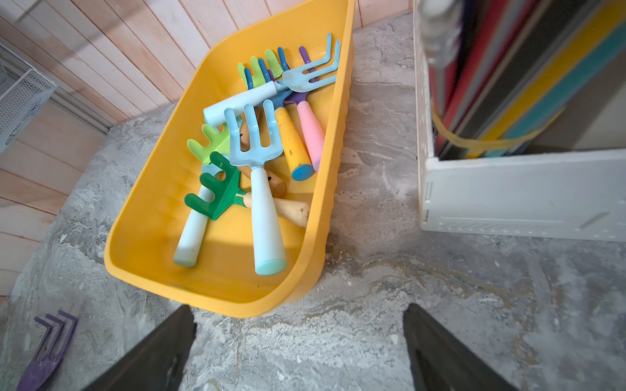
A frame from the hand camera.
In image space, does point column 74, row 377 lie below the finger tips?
yes
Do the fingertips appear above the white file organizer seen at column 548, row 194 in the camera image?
no
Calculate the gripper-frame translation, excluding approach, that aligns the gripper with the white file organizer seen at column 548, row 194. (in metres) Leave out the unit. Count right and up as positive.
(0.125, 0.038)
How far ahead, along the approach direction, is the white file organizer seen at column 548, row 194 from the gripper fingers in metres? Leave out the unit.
0.037
